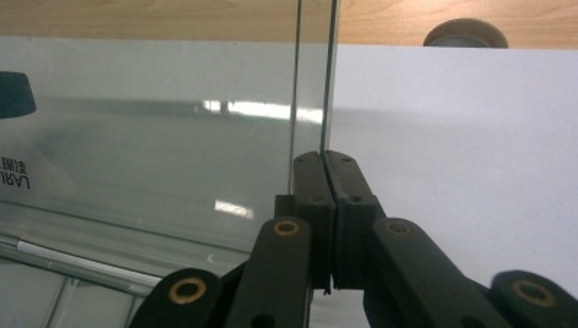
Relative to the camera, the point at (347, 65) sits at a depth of 19.1 cm.
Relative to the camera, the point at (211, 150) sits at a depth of 18.8 cm.
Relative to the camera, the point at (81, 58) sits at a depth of 25.1 cm.
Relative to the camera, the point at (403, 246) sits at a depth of 6.4 cm.
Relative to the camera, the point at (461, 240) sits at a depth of 14.5 cm.
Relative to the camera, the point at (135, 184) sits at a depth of 19.4 cm.
